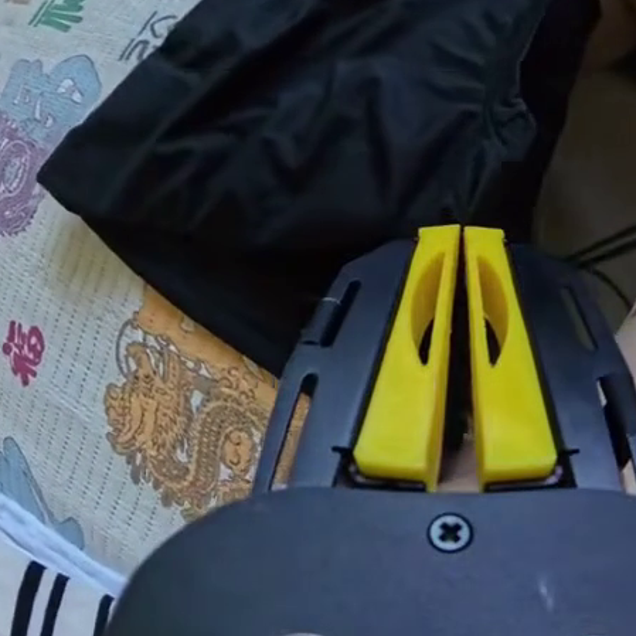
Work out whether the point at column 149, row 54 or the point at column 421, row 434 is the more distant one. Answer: point at column 149, row 54
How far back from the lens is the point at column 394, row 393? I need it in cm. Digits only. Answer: 7.8
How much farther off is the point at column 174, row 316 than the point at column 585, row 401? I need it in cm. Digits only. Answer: 20.0
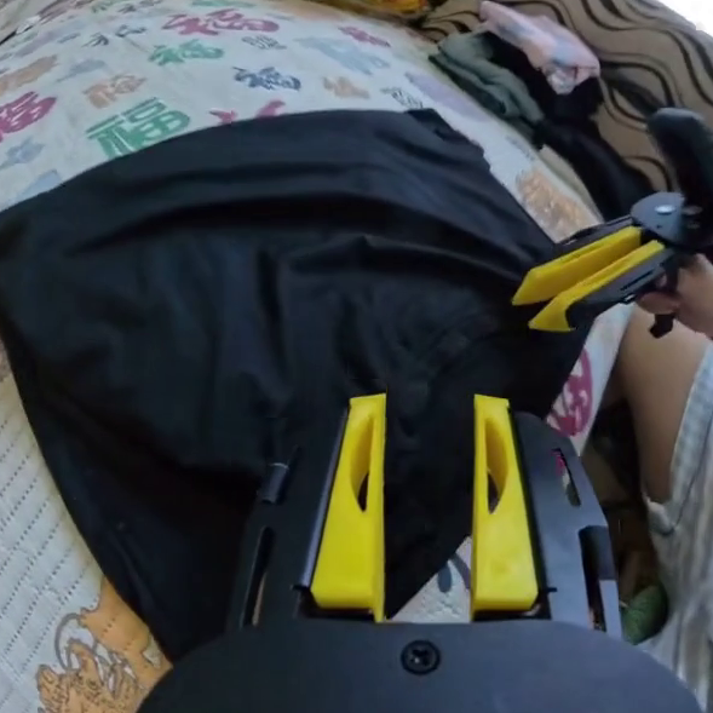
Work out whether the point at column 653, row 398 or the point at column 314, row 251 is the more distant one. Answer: point at column 653, row 398
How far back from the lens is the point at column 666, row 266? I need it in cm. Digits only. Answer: 15.7
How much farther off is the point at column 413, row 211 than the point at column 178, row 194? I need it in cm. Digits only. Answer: 7.3
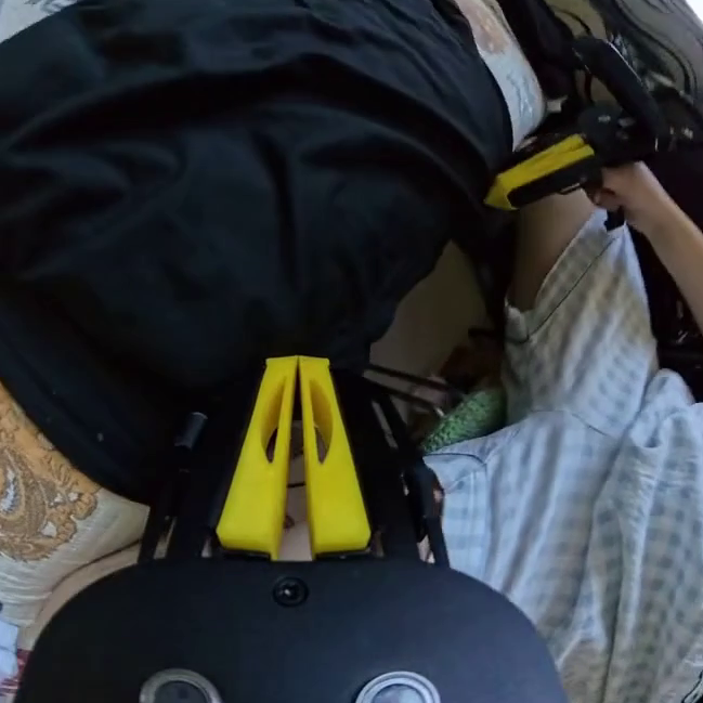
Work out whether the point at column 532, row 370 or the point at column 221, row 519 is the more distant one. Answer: point at column 532, row 370
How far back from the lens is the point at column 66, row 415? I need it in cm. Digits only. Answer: 10.1
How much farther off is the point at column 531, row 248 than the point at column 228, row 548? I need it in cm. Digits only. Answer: 26.5
